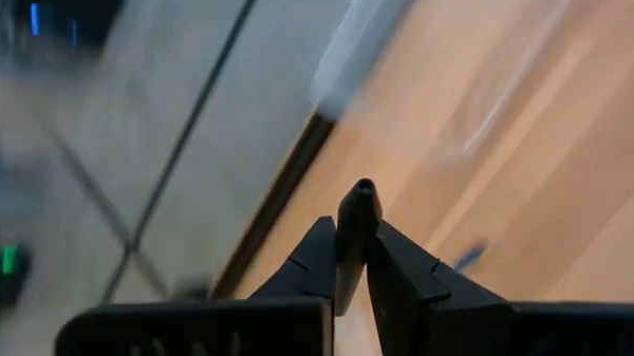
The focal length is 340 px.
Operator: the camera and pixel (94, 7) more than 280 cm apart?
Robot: No.
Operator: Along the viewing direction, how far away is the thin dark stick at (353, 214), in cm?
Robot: About 8.6 cm.
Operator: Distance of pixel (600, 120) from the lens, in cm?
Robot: About 25.2 cm.
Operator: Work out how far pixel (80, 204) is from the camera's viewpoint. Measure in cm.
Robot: About 221.5 cm.
